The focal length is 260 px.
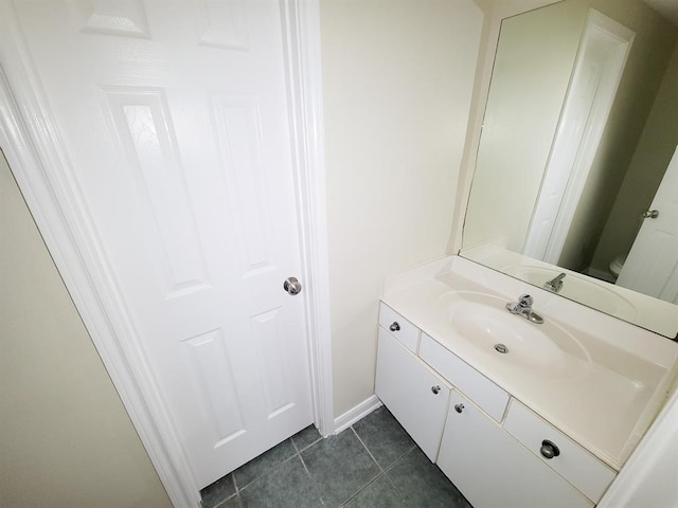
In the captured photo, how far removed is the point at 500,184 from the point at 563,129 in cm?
29

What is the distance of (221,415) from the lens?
3.58 ft

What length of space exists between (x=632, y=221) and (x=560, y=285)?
307mm

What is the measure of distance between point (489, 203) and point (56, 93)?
5.08 feet

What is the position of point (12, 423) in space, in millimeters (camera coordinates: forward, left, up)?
(571, 716, -372)

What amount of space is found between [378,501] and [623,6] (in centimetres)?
205

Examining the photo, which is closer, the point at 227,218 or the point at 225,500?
the point at 227,218

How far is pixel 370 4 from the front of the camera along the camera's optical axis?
2.58 feet

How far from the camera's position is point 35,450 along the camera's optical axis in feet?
2.01

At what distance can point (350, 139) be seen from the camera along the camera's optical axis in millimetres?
896

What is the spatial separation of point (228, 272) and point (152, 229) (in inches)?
10.2

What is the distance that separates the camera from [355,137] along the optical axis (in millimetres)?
904

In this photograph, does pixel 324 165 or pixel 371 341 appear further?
pixel 371 341

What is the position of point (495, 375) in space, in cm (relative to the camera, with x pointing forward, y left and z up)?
(83, -50, -39)

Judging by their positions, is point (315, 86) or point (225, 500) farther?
point (225, 500)

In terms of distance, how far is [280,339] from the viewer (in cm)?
112

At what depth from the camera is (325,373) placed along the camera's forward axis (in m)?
1.22

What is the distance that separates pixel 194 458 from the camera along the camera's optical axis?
1.08m

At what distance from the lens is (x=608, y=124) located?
0.91m

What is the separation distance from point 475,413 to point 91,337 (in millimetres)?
1208

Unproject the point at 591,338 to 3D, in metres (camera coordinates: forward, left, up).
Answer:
(0.97, -0.94, -0.31)
